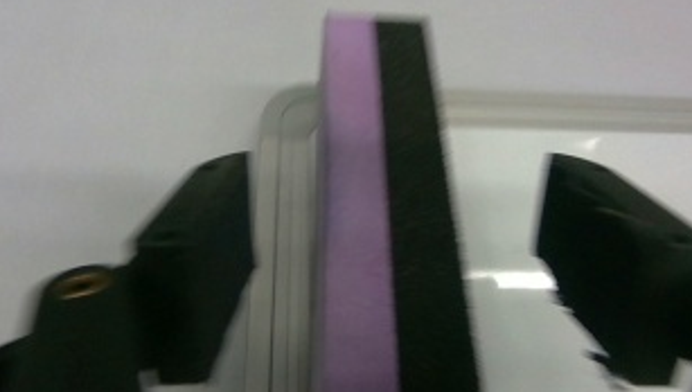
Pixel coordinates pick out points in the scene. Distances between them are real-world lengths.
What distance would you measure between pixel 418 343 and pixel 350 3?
0.178 meters

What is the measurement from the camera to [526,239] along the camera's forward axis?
0.157 metres

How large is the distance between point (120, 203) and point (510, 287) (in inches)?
5.00

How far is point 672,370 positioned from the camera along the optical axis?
7.4cm

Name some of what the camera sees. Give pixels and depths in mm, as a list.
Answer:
- eraser (382, 233): 98 mm

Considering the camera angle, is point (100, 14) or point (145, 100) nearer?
point (145, 100)

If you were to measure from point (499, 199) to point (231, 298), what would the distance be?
10.7cm

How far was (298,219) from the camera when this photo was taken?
0.500 feet

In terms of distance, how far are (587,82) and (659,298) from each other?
16.3 cm

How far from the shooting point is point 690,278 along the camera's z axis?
0.225 ft

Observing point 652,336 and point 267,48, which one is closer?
point 652,336

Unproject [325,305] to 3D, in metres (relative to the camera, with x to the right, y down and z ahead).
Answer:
(-0.004, 0.020, 0.091)

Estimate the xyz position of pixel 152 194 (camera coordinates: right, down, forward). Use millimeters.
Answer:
(-65, 0, 164)

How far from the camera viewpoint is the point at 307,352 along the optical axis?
0.132m

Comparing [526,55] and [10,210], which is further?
[526,55]

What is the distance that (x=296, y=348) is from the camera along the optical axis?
133 mm

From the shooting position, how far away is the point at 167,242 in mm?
68

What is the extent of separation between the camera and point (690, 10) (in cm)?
24.2
